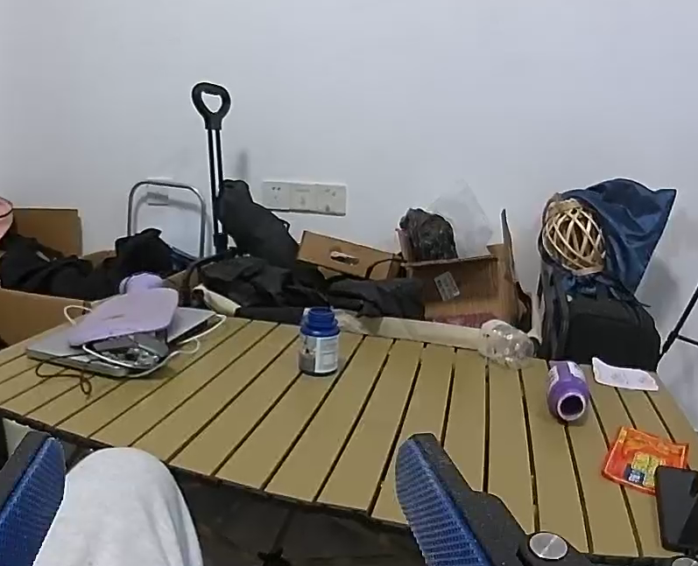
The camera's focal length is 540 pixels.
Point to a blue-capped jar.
(316, 342)

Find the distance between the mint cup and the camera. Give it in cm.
I can't tell, because I don't see any mint cup.

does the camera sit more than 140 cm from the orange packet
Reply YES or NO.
NO.

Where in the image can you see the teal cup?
I don't see a teal cup.

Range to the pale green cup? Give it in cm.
There isn't a pale green cup in this view.

